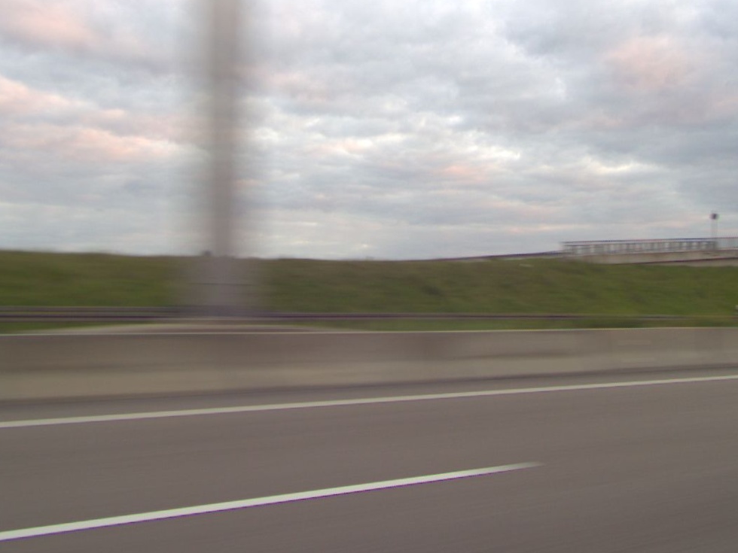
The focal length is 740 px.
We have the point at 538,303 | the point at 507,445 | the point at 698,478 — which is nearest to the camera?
the point at 698,478

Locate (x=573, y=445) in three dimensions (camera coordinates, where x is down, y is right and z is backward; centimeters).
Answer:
(162, 204, -741)

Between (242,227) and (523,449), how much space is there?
5.98 metres

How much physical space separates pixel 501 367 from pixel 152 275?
79.5 feet

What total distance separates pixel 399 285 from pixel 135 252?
13.9 m

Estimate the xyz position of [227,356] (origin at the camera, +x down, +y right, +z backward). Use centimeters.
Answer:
(107, -197, -1026)

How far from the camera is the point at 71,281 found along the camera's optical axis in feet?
103

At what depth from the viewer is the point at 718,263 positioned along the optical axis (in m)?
63.3

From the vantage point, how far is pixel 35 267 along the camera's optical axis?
31.4m

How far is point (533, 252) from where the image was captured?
2241 inches

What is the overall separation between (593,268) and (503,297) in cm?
1199

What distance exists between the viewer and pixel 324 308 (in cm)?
3579

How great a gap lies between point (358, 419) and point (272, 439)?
1.47 metres

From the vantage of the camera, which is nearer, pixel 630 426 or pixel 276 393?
pixel 630 426

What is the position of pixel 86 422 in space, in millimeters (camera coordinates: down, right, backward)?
(1487, -2986, -7735)

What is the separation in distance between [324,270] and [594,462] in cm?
3298

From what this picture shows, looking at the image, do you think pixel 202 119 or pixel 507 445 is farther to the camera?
pixel 202 119

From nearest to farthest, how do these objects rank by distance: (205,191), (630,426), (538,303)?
(630,426) < (205,191) < (538,303)

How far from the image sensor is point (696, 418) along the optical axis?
9.10m

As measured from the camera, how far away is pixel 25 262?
3152cm

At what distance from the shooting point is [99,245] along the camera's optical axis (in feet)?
114

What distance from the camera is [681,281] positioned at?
55.4 meters

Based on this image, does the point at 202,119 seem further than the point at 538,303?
No
